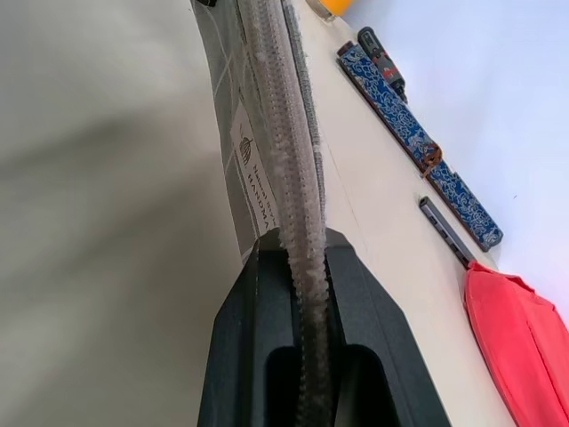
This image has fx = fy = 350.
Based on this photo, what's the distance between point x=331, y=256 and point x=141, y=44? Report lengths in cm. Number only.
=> 22.2
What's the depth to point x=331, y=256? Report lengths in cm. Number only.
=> 6.8
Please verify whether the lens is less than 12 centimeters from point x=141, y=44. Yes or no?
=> No.
